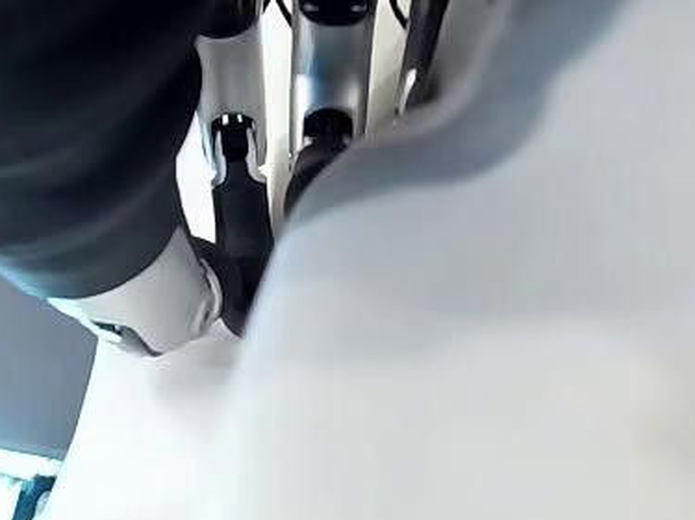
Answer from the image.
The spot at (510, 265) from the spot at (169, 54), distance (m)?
Around 0.058 meters, point to point.
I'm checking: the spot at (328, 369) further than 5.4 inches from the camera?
no
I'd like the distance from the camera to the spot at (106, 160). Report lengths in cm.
Roughly 6.6 centimeters.
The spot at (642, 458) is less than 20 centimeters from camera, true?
yes
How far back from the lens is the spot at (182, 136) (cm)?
Close to 7.5 centimeters.
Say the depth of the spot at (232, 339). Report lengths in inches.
The camera is 5.4 inches from the spot at (232, 339).
